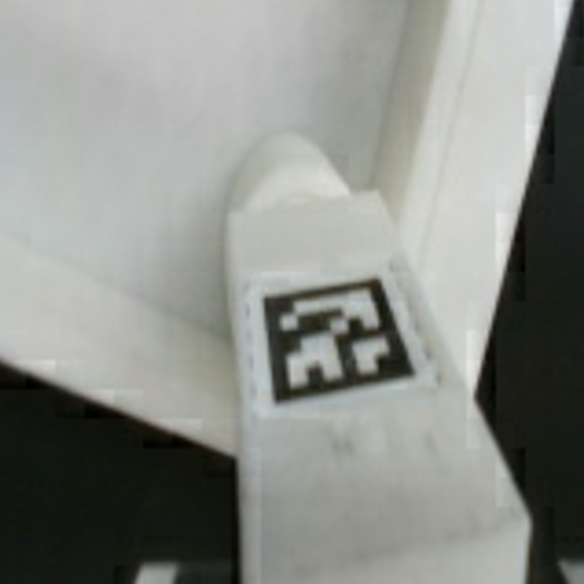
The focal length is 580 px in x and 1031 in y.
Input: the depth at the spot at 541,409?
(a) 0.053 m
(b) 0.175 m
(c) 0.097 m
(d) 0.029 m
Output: b
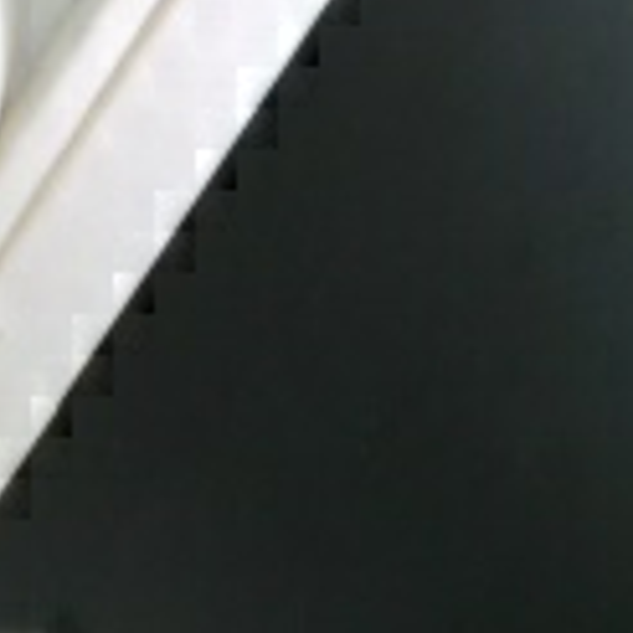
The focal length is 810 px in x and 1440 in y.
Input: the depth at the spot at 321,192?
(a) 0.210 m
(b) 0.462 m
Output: a
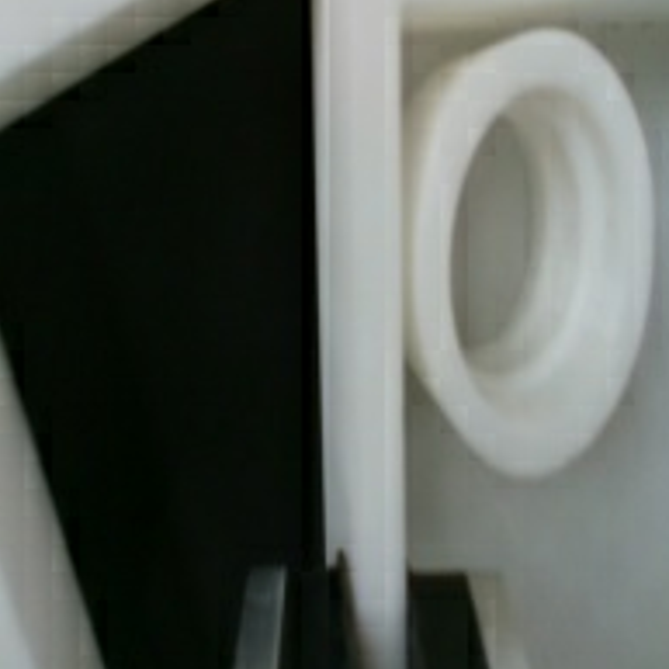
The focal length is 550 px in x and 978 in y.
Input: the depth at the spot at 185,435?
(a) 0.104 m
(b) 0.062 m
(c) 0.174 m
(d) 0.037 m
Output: a
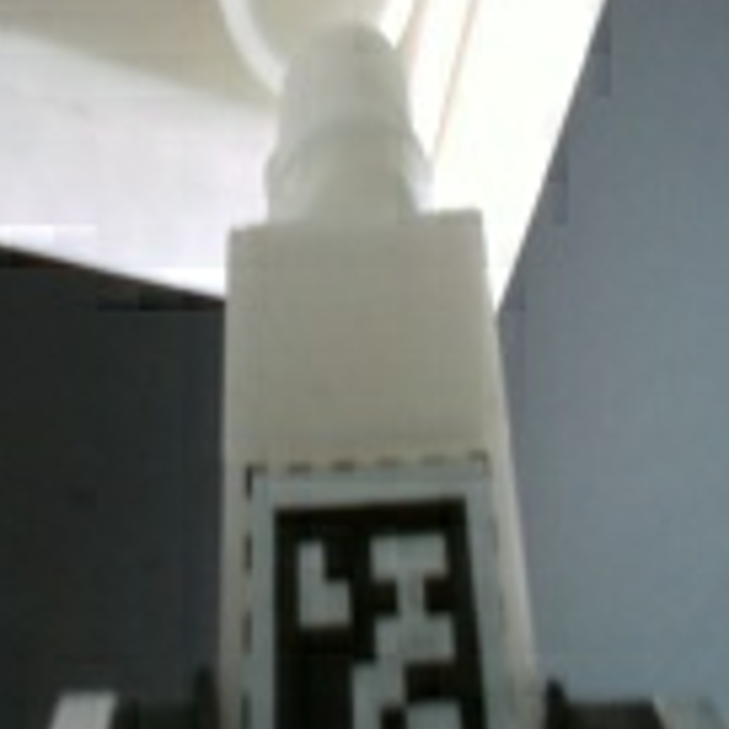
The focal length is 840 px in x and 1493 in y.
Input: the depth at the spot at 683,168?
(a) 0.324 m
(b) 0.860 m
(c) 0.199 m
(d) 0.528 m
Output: c
